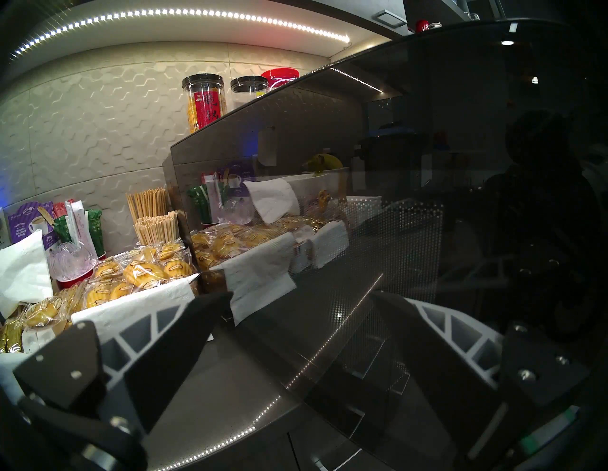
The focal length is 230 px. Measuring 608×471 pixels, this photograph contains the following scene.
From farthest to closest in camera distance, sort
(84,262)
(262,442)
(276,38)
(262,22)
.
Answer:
(276,38) → (262,22) → (84,262) → (262,442)

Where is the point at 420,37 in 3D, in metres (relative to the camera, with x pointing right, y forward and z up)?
(0.054, 0.087, 0.089)

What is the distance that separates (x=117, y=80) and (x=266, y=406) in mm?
803

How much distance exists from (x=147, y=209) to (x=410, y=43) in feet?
2.246

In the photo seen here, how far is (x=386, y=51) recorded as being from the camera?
0.098m

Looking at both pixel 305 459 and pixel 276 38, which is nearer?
pixel 305 459

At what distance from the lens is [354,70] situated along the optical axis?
0.367 ft

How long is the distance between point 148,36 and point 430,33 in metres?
0.761

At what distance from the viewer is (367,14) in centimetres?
49.9

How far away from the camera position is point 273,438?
232 millimetres

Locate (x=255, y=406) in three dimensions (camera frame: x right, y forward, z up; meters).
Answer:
(-0.054, 0.247, -0.200)

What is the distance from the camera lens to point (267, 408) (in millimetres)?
243

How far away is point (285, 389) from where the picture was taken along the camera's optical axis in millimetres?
265

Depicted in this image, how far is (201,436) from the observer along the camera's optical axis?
8.22 inches

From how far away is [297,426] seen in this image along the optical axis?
25.7 cm

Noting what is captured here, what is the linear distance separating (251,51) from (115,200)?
2.053 feet

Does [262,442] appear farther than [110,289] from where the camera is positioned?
No

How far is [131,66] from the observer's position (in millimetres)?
510

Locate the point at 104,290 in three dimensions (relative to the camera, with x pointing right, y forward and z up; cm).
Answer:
(-32.0, 32.7, -9.2)

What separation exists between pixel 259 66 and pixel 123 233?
673 millimetres

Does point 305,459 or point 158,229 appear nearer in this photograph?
point 305,459

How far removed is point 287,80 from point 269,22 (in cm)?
16.8

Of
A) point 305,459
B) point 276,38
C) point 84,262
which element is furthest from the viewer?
point 276,38
